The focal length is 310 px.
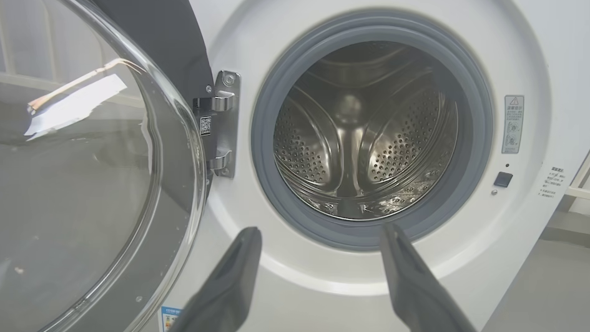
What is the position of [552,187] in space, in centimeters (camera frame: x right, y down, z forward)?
(36.3, 3.0, 39.6)

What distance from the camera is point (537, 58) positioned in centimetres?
33.7

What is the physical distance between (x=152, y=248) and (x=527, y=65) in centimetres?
46.0

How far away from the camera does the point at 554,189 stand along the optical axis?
39.8cm

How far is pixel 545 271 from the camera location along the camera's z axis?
97.4cm

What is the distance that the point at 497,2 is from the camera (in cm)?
32.2

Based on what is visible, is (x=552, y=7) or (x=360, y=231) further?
(x=360, y=231)

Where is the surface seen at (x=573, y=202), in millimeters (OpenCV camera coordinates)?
(1201, 155, 1194)

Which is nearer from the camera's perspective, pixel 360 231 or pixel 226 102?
pixel 226 102

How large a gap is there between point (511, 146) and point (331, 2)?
0.30 m

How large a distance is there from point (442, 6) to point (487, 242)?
0.34 m

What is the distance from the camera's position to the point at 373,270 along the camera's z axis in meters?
0.49

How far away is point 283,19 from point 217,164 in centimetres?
19.1

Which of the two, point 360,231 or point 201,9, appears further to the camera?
point 360,231

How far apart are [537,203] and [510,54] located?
0.712 feet

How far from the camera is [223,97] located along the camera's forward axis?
0.37 metres

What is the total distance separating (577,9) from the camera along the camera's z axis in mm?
307

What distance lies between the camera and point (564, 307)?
831 mm

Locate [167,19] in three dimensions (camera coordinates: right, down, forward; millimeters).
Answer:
(-102, -117, 260)

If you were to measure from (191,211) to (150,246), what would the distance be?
70mm

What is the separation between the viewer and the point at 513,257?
1.445 feet
